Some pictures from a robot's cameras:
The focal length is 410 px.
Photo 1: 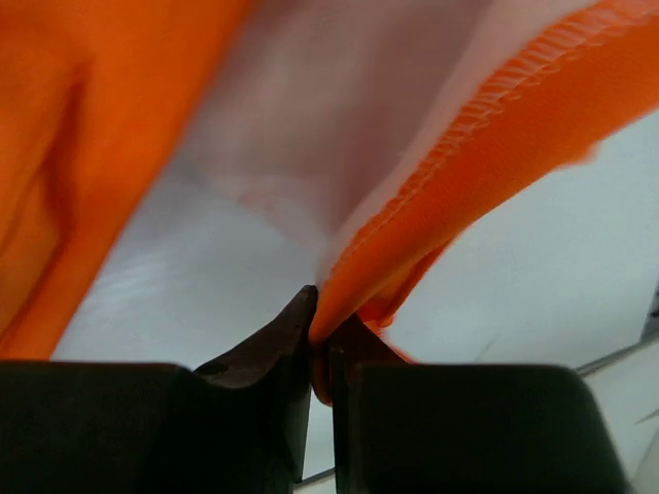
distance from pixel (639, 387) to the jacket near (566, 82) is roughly 53cm
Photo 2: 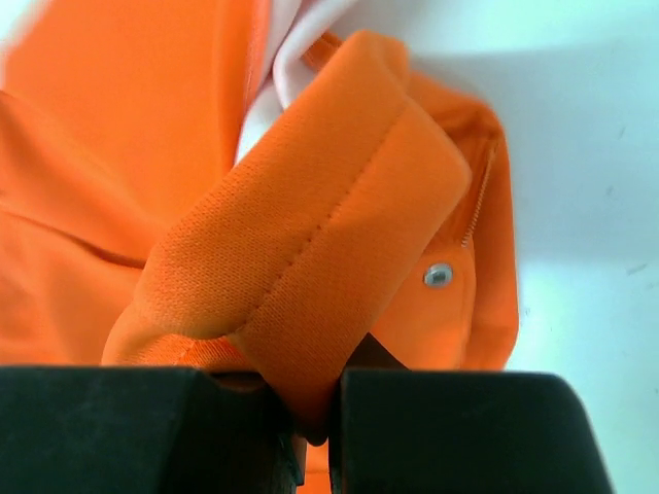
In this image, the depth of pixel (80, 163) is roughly 29cm.
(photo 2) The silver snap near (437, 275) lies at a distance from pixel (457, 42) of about 17cm.
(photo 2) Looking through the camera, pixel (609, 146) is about 28cm away.
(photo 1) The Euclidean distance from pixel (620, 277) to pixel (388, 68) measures 34cm.
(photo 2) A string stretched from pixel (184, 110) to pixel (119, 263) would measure 14cm.
